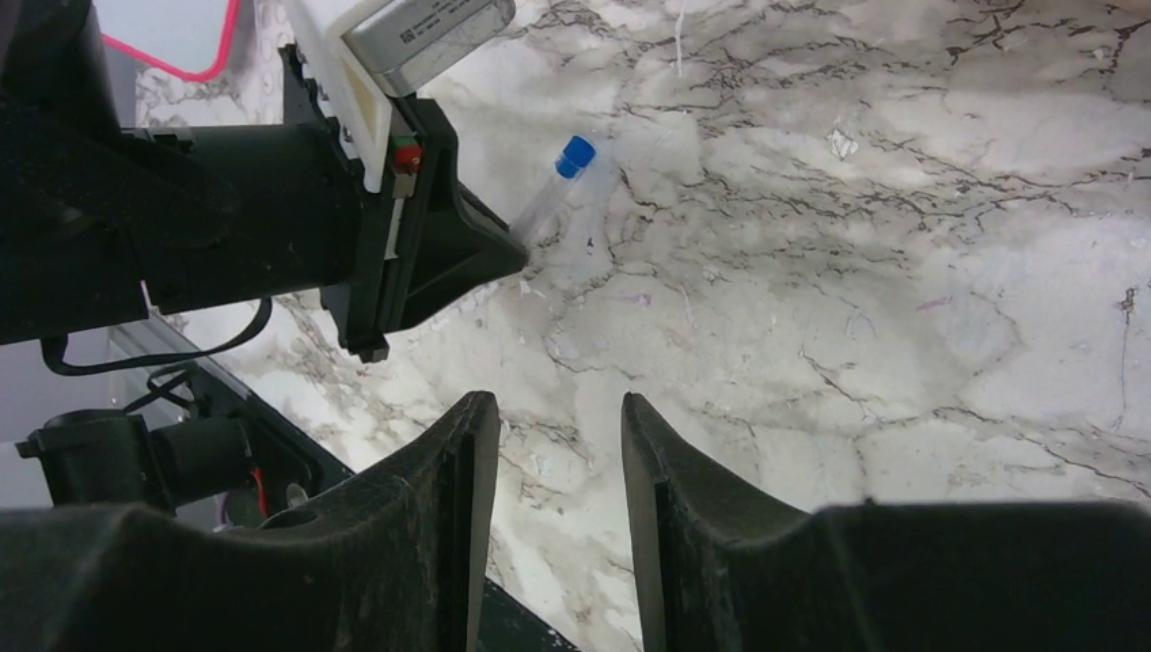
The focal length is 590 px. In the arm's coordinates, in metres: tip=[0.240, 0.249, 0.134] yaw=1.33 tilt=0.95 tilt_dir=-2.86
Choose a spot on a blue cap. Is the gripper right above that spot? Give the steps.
Blue cap: at (577, 155)
Spot straight below the gripper: (731, 351)
Error right in the image ≈ -0.070 m
Error up in the image ≈ 0.087 m
Image right, in the arm's axes = (cos(yaw), sin(yaw)) = (cos(1.33), sin(1.33)) = (0.238, 0.971)
Image up, in the arm's axes = (-sin(yaw), cos(yaw)) = (-0.971, 0.238)
Move = error right · image right + error up · image up = -0.070 · (0.238, 0.971) + 0.087 · (-0.971, 0.238) = (-0.101, -0.047) m
New position = tip + move = (0.240, 0.249) + (-0.101, -0.047) = (0.139, 0.202) m
Length of the move = √((-0.101)² + (-0.047)²) = 0.111 m
Lined up (within 0.02 m)? 0.111 ≥ 0.02, so no
